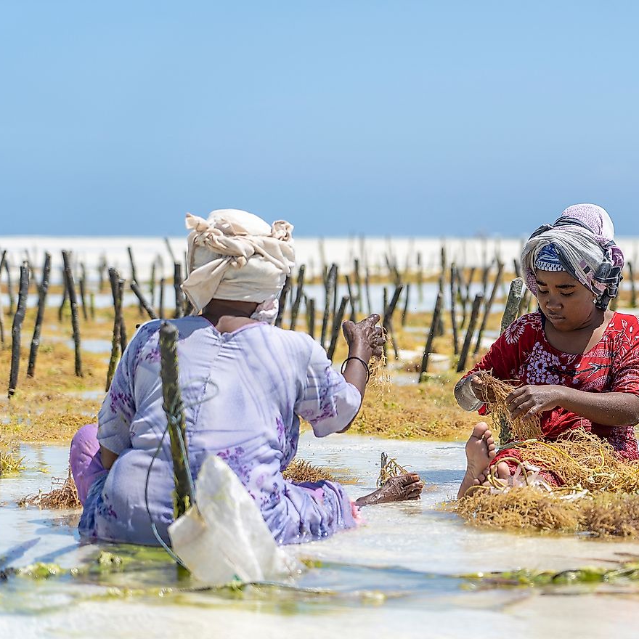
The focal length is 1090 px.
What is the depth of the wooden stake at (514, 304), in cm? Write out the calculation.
Opposite edges: (517, 277), (503, 331)
Real span ≈ 39.8 cm
Apparent span = sqrt((517 - 503)^2 + (331 - 277)^2) = 56 px
Depth = focal length * real span / apparent span = 1090 * 39.8 / 56 = 774.7 cm
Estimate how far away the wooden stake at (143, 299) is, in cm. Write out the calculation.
Opposite edges: (130, 282), (155, 319)
Real span ≈ 43.0 cm
Apparent span = sqrt((155 - 130)^2 + (319 - 282)^2) = 45 px
Depth = focal length * real span / apparent span = 1090 * 43.0 / 45 = 1041.6 cm
